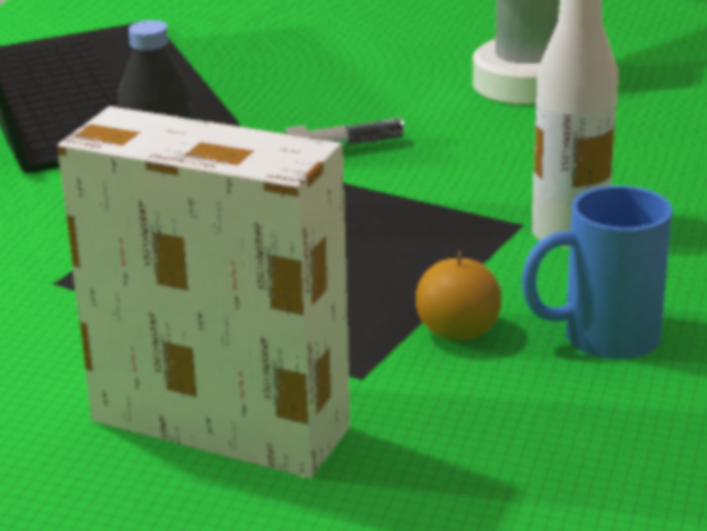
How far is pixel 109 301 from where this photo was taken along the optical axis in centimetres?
101.6

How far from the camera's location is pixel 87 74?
1.592 metres

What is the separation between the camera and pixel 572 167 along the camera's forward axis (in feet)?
4.074

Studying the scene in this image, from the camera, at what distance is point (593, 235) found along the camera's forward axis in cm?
109.4

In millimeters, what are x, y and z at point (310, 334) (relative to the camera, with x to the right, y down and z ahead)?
(-26, 43, 971)

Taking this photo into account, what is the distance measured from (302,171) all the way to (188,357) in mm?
159

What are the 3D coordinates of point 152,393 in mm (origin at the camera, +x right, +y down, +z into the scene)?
(-132, 84, 1038)

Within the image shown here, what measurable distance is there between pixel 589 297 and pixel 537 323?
6.9cm

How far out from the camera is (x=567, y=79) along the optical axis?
47.63 inches

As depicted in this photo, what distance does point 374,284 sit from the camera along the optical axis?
123.1 cm

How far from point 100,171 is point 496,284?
0.318 meters

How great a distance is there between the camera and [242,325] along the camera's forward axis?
97.9cm

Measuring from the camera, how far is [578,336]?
1141 millimetres

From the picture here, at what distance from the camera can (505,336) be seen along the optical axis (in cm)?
116.2

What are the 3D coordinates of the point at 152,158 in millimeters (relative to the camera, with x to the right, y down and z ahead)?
(-121, -65, 951)

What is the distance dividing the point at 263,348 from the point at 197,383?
63 mm
